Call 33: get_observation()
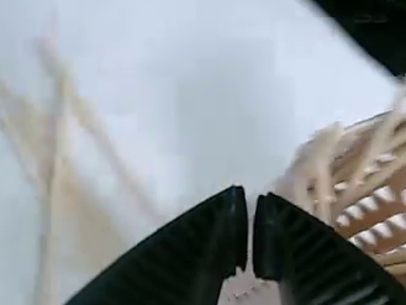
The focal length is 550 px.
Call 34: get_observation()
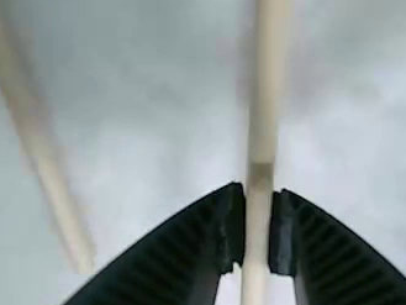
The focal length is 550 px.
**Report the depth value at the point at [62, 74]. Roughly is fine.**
14cm, roughly.

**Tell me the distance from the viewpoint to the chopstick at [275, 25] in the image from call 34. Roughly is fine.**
About 12cm.

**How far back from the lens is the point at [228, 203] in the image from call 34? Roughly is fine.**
That's 12cm.

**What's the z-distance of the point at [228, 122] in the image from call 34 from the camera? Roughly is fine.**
That's 14cm.

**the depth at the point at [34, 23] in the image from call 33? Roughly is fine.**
39cm.

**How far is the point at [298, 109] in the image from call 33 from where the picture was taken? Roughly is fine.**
It's about 42cm away.

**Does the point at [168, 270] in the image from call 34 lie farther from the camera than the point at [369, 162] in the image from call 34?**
no

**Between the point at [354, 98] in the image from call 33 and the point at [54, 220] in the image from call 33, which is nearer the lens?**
The point at [54, 220] in the image from call 33 is closer to the camera.

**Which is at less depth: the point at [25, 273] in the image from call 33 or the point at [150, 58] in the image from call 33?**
The point at [25, 273] in the image from call 33, I think.

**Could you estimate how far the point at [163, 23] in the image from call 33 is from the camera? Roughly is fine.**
Roughly 41cm from the viewpoint.

